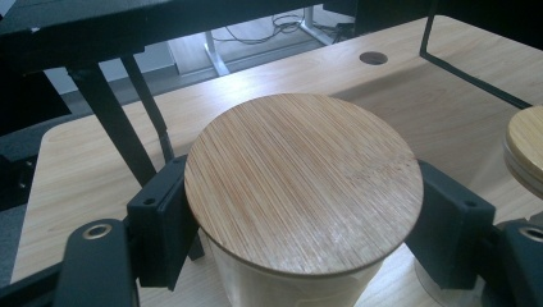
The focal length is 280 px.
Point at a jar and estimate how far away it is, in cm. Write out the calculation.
Pixel: (301, 192)
Edges: (187, 200), (421, 200)
Size in pixels = 421 - 187 = 234 px
Real size ≈ 5.3 cm
Distance from the camera = focal length * real size / size in pixels = 280 * 5.3 / 234 = 6.3 cm
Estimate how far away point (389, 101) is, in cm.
40.7
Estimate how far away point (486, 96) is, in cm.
40.1
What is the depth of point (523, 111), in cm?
14.4
